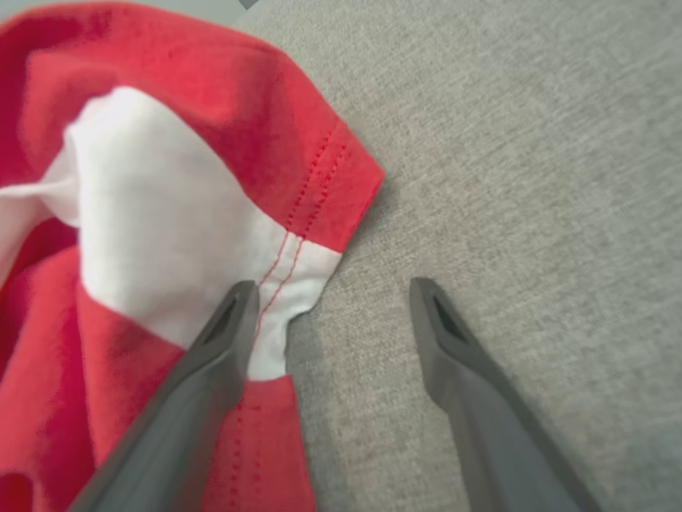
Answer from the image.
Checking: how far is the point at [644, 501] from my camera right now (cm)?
approximately 6.2 cm
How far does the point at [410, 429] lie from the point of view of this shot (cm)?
approximately 8.5 cm
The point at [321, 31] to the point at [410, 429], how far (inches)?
approximately 6.3 in
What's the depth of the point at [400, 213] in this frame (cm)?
approximately 10.7 cm
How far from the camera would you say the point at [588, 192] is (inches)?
approximately 3.3 in
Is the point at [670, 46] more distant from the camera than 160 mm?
nope
